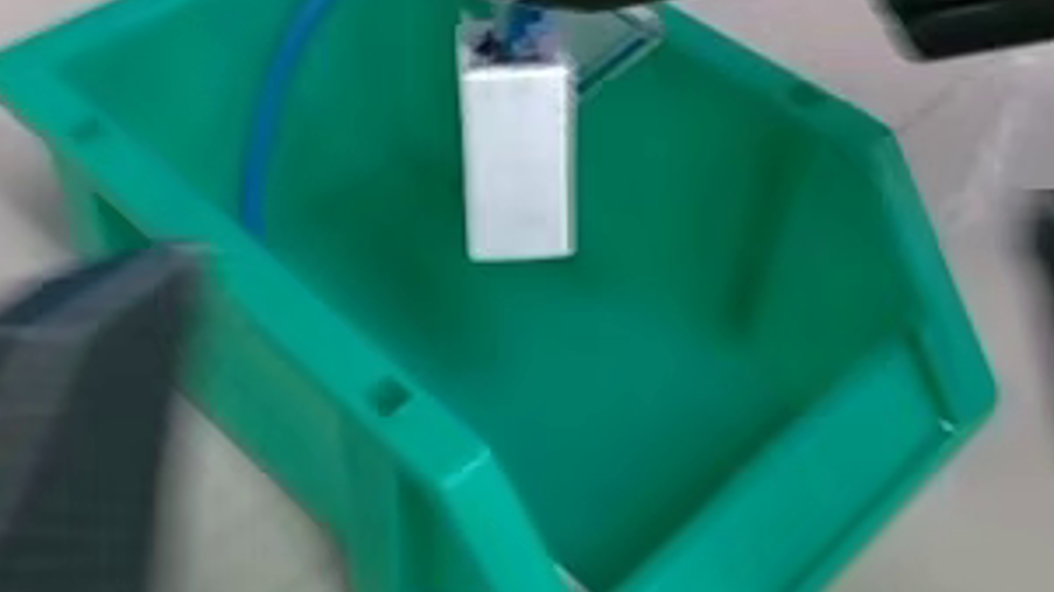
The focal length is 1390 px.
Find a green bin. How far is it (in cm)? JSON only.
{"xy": [495, 516], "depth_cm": 18.9}
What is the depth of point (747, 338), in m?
0.289
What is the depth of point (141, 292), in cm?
8.8
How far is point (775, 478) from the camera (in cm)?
23.2
